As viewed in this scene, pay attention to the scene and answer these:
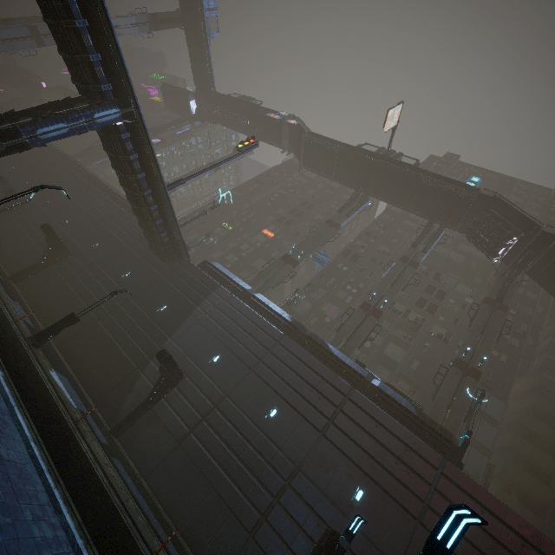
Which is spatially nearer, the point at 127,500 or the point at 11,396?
the point at 11,396

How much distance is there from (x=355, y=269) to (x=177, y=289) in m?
26.3

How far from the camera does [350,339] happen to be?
25.7 m

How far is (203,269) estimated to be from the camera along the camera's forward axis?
26531mm

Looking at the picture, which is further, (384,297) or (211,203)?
(211,203)

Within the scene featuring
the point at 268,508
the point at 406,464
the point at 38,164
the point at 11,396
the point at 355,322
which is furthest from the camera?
the point at 38,164

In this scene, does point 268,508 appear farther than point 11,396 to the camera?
Yes

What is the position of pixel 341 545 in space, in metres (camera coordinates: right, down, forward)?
(2.32, 9.73, 10.09)

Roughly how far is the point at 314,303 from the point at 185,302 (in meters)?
17.2

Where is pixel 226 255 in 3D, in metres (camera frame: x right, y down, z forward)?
(-7.46, -3.25, 40.81)

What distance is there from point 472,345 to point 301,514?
20.7m

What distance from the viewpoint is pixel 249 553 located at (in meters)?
13.4

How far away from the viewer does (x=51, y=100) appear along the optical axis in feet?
218

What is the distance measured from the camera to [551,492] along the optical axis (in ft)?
83.1

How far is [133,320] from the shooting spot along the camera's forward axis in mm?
21875

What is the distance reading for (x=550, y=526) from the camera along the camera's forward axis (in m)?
23.6

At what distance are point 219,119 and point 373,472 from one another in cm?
6082

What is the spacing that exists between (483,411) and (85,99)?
1600 inches

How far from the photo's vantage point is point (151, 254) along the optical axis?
87.9 ft

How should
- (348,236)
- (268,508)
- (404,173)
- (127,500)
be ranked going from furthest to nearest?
(348,236) > (404,173) > (268,508) > (127,500)

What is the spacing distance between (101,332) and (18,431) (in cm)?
1423

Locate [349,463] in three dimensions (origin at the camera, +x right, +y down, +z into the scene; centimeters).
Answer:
(413, 1060, 1581)

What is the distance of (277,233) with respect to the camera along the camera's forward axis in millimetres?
44062
